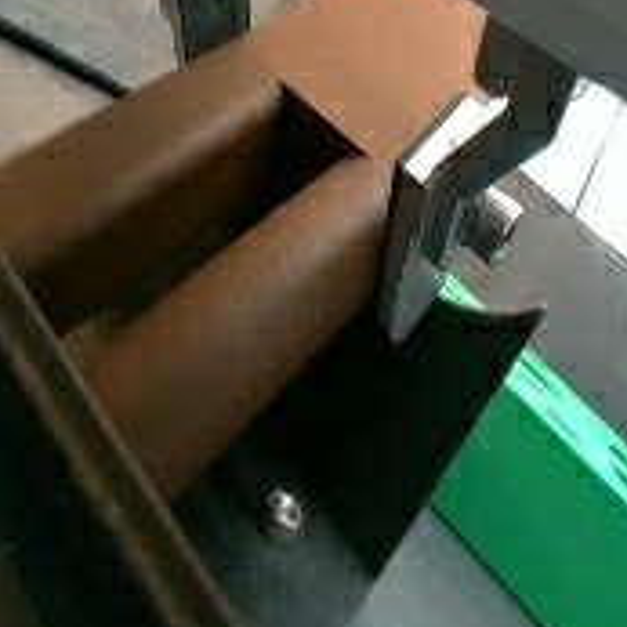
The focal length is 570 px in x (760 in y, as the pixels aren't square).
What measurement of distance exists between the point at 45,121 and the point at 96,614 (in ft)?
0.680

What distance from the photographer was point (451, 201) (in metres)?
0.115

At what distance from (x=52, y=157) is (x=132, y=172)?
0.056 feet

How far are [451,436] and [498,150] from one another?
0.060 m

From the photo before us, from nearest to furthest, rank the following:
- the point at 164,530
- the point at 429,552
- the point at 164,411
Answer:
the point at 164,530 < the point at 164,411 < the point at 429,552

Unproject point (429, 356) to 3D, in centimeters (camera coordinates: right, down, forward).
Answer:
(2.9, 0.8, 14.7)

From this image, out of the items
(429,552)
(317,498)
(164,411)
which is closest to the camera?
(164,411)

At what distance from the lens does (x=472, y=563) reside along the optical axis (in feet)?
0.737

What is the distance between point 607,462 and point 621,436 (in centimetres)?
29.0

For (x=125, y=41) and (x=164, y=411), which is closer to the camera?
(x=164, y=411)

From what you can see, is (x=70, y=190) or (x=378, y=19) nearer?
(x=70, y=190)

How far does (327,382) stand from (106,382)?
2.92 inches

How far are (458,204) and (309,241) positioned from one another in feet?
0.100

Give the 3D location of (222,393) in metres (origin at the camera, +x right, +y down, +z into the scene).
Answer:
(-0.017, 0.011, 0.106)

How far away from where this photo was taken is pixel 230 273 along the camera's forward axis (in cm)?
11.1

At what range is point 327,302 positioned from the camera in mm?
120

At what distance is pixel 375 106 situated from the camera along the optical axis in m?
0.143

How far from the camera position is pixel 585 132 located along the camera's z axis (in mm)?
1839

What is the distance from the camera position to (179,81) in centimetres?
13.5

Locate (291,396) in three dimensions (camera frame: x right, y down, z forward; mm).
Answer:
(-6, 18, 162)

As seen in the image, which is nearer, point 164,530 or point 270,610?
point 164,530

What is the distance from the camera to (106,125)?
124mm

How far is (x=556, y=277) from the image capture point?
21.43 inches
